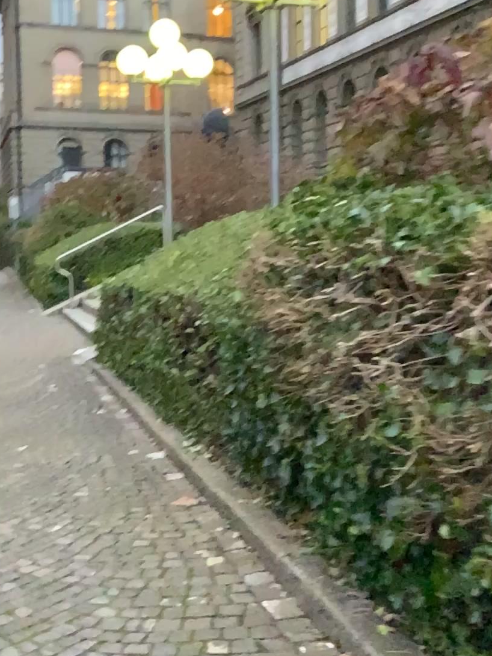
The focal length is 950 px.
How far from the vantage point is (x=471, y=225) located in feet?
9.68

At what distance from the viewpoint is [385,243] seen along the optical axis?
3580 millimetres

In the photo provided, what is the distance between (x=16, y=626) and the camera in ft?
12.1

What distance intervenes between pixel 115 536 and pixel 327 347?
1446mm

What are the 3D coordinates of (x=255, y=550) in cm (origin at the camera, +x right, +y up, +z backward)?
(5, -98, -430)

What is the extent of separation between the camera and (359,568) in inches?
142

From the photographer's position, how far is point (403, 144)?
4.33 m

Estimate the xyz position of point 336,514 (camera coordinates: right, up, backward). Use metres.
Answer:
(0.35, -0.71, -3.72)

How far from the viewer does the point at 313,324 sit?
4.11m

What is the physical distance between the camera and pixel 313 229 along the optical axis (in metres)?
4.16

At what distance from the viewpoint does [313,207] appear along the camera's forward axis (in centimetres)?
432

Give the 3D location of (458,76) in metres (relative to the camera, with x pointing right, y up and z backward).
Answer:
(0.86, 1.02, -3.76)

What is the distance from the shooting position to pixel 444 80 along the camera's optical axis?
381cm
